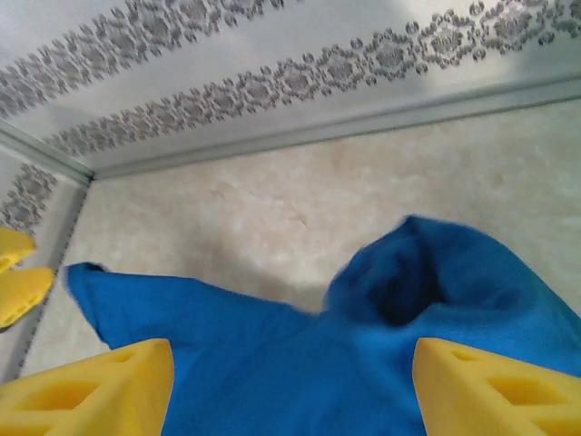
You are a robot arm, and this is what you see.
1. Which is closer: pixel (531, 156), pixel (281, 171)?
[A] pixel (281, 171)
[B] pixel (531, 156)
B
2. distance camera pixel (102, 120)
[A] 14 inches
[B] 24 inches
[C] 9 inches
B
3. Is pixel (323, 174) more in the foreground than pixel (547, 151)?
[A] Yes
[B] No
B
